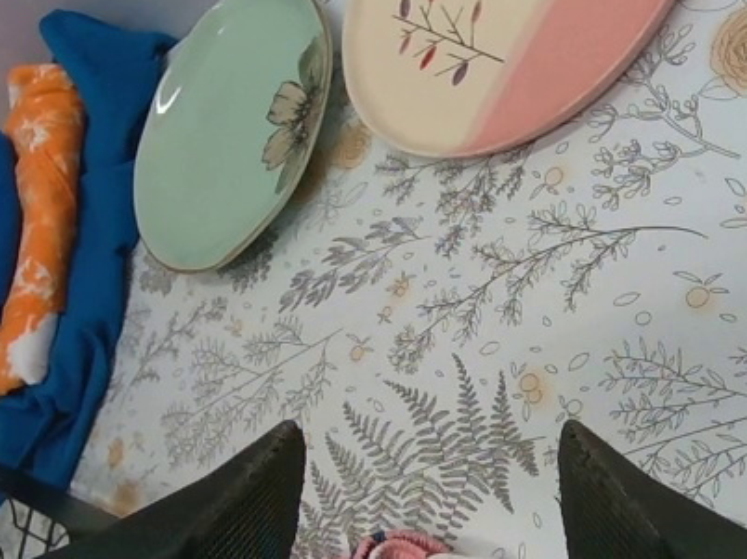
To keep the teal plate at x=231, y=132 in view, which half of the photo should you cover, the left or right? right
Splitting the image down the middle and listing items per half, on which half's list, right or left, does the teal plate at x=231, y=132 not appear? right
